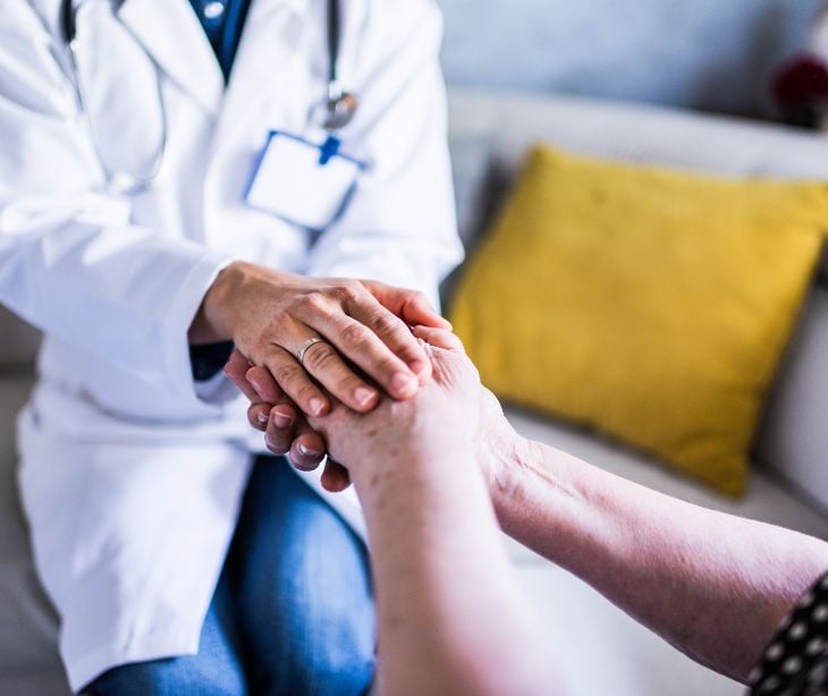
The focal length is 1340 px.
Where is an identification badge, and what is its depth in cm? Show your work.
Position in the image: (303, 180)
Opposite edges: (251, 177), (355, 184)
Size in the image = sqrt((355 - 251)^2 + (184 - 177)^2) = 104 px
Physical size ≈ 8.8 cm
Depth = focal length * physical size / size in the image = 1340 * 8.8 / 104 = 113.4 cm
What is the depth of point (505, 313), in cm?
140.8
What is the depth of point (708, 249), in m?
1.335
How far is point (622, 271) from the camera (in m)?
1.359
